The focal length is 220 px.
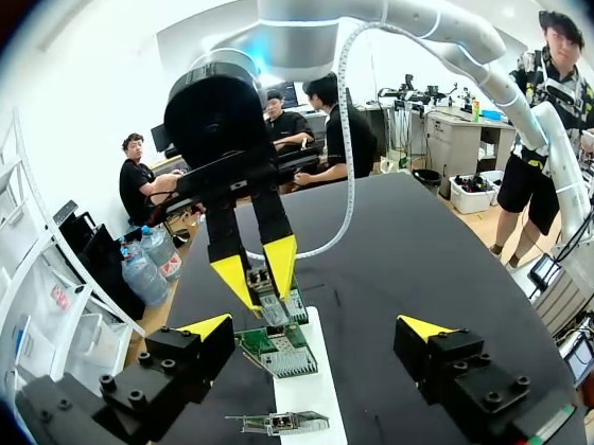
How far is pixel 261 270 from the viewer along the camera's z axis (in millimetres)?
141

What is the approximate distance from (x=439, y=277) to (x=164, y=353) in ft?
1.327

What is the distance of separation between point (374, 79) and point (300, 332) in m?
2.902

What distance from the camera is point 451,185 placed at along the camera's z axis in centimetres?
156.4

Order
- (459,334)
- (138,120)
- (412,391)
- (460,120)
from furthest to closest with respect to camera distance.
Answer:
(138,120)
(460,120)
(412,391)
(459,334)

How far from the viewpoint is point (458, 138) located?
1391 mm

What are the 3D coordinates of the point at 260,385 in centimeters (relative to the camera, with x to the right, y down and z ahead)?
(-5.6, 22.6, 25.0)

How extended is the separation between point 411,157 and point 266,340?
2.635 metres

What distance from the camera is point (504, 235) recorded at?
86.8 cm

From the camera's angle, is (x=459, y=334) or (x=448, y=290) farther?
(x=448, y=290)

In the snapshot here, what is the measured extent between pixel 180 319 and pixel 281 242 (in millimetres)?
363

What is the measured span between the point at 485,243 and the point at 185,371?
1.799m

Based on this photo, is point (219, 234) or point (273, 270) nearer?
point (273, 270)

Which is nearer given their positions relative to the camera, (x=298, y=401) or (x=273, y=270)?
(x=273, y=270)

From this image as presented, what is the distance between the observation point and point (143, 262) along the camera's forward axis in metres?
1.308

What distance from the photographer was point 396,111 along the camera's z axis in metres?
2.126

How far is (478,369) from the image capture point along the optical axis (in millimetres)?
44

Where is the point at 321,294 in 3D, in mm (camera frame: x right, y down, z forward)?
(42, 122, 365)

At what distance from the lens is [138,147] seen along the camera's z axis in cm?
148.4

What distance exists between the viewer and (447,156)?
1527 mm

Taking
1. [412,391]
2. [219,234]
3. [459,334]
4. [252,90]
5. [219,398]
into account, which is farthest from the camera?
[219,398]

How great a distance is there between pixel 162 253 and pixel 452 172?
2.479 metres

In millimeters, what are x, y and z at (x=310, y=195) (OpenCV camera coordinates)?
(39, -80, 656)
